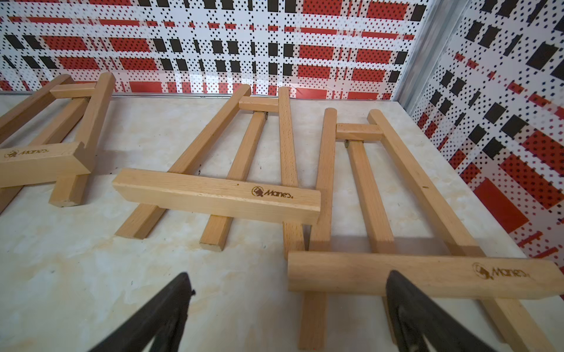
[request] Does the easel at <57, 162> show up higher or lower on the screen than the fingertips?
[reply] In the image, the easel at <57, 162> appears higher than the fingertips.
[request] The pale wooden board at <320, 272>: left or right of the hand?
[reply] Pretty sure it's right.
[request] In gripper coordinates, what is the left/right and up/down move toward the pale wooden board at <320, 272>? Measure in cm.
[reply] Go 2.5 centimetres right and 3.1 centimetres down.
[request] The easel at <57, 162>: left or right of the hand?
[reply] Pretty sure it's left.
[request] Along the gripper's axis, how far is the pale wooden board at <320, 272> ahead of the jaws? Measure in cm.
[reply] Roughly 3.2 centimetres ahead of the tips.
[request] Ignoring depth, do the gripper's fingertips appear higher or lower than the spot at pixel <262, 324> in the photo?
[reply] In the photo, the gripper's fingertips appear higher than the spot at pixel <262, 324>.
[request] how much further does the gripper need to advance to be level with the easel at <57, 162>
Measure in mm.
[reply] About 118 millimetres.
